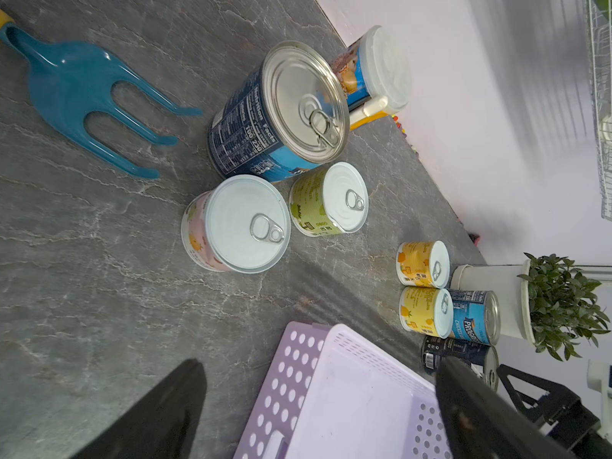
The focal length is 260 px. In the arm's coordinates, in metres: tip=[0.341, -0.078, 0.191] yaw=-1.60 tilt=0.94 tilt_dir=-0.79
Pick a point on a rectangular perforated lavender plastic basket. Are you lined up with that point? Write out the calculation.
Rectangular perforated lavender plastic basket: pixel (343, 397)
Going straight down, the gripper lands at: (175, 314)
Offset right in the picture ≈ 0.212 m
Offset up in the picture ≈ -0.122 m
Picture right, in the arm's axes = (cos(yaw), sin(yaw)) = (cos(-1.60), sin(-1.60)) = (-0.029, -1.000)
Picture up, in the arm's axes = (-sin(yaw), cos(yaw)) = (1.000, -0.029)
Move = offset right × picture right + offset up × picture up = 0.212 × (-0.029, -1.000) + (-0.122) × (1.000, -0.029) = (-0.128, -0.208) m
New position = tip + move = (0.341, -0.078) + (-0.128, -0.208) = (0.213, -0.286) m
Length of the move = √((-0.128)² + (-0.208)²) = 0.244 m
Lined up (within 0.02 m)? 0.244 ≥ 0.02, so no
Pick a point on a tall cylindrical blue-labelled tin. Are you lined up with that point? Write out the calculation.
Tall cylindrical blue-labelled tin: pixel (303, 106)
Going straight down, the gripper lands at: (175, 314)
Offset right in the picture ≈ 0.047 m
Offset up in the picture ≈ 0.149 m
Picture right, in the arm's axes = (cos(yaw), sin(yaw)) = (cos(-1.60), sin(-1.60)) = (-0.029, -1.000)
Picture up, in the arm's axes = (-sin(yaw), cos(yaw)) = (1.000, -0.029)
Move = offset right × picture right + offset up × picture up = 0.047 × (-0.029, -1.000) + 0.149 × (1.000, -0.029) = (0.148, -0.051) m
New position = tip + move = (0.341, -0.078) + (0.148, -0.051) = (0.489, -0.129) m
Length of the move = √(0.148² + (-0.051)²) = 0.157 m
Lined up (within 0.02 m)? 0.157 ≥ 0.02, so no
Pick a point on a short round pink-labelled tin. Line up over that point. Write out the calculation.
Short round pink-labelled tin: pixel (248, 222)
Going straight down, the gripper lands at: (175, 314)
Offset right in the picture ≈ 0.032 m
Offset up in the picture ≈ 0.070 m
Picture right, in the arm's axes = (cos(yaw), sin(yaw)) = (cos(-1.60), sin(-1.60)) = (-0.029, -1.000)
Picture up, in the arm's axes = (-sin(yaw), cos(yaw)) = (1.000, -0.029)
Move = offset right × picture right + offset up × picture up = 0.032 × (-0.029, -1.000) + 0.070 × (1.000, -0.029) = (0.069, -0.034) m
New position = tip + move = (0.341, -0.078) + (0.069, -0.034) = (0.410, -0.112) m
Length of the move = √(0.069² + (-0.034)²) = 0.077 m
Lined up already (within 0.02 m)? 0.077 ≥ 0.02, so no
